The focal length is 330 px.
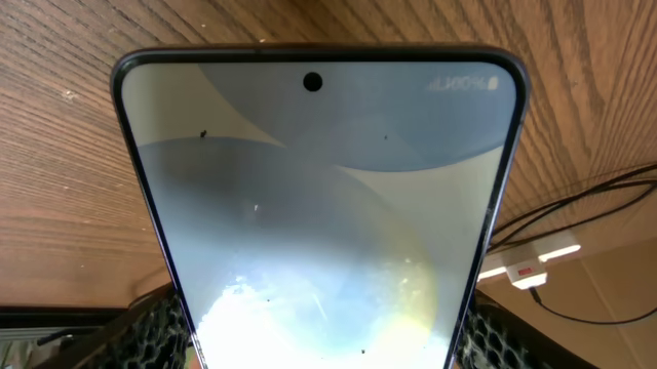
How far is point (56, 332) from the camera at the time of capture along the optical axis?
350 millimetres

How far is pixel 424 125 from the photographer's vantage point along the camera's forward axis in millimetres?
62

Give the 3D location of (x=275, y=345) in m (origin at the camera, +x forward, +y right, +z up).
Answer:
(0.095, -0.015, -0.046)

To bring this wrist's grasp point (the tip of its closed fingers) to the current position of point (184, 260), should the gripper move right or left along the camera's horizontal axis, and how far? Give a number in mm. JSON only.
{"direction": "left", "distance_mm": 34}

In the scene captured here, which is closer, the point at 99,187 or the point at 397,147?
the point at 397,147

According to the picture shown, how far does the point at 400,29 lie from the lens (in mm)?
123

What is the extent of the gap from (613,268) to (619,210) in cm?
44.0

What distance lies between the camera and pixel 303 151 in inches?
2.59

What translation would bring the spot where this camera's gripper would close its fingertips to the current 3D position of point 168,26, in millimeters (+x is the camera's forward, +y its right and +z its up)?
(10, -50, 84)

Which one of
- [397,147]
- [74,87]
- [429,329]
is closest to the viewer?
[397,147]

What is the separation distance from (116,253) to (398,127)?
0.865 feet

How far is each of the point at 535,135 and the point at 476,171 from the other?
7.28 inches

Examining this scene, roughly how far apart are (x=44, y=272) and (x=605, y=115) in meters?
0.41

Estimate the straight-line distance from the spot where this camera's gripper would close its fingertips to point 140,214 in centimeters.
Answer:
16.2

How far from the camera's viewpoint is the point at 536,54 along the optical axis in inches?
5.87

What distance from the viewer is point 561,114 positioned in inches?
7.77

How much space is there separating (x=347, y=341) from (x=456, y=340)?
2.9 centimetres

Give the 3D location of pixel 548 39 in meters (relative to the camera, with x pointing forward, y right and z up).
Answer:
(0.142, 0.094, 0.063)

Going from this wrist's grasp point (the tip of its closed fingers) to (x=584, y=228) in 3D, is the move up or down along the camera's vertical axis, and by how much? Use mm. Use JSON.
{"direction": "down", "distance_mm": 31}

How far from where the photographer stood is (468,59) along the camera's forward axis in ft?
0.19

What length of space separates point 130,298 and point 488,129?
1.348 ft

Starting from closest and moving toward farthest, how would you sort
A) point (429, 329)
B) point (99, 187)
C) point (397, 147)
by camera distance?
point (397, 147) → point (429, 329) → point (99, 187)

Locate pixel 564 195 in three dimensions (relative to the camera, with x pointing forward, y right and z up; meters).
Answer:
(0.335, 0.238, -0.010)

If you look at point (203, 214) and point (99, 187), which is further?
point (99, 187)

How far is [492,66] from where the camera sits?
57 millimetres

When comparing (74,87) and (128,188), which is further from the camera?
(128,188)

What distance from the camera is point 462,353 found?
0.09 metres
